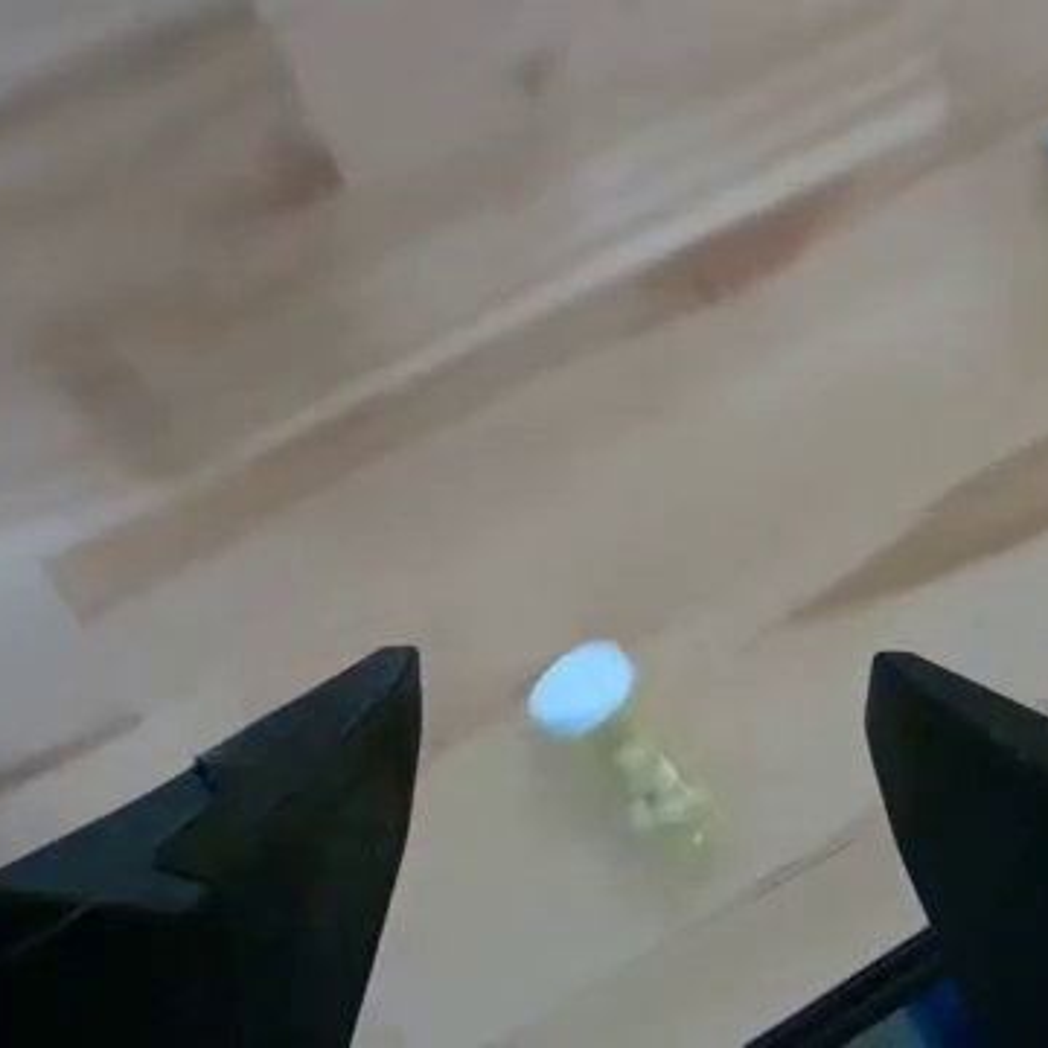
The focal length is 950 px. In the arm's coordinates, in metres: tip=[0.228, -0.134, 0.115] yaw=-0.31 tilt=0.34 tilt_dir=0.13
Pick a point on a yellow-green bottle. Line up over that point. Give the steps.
Yellow-green bottle: at (618, 740)
Spot straight below the gripper: (460, 507)
Gap right in the image ≈ 0.042 m
Gap up in the image ≈ -0.068 m
Image right, in the arm's axes = (cos(yaw), sin(yaw)) = (cos(-0.31), sin(-0.31)) = (0.952, -0.305)
Image up, in the arm's axes = (-sin(yaw), cos(yaw)) = (0.305, 0.952)
Move = gap right × image right + gap up × image up = 0.042 × (0.952, -0.305) + (-0.068) × (0.305, 0.952) = (0.019, -0.078) m
New position = tip + move = (0.228, -0.134) + (0.019, -0.078) = (0.247, -0.212) m
Length of the move = √(0.019² + (-0.078)²) = 0.080 m
Lined up before the move (within 0.02 m)? 0.080 ≥ 0.02, so no
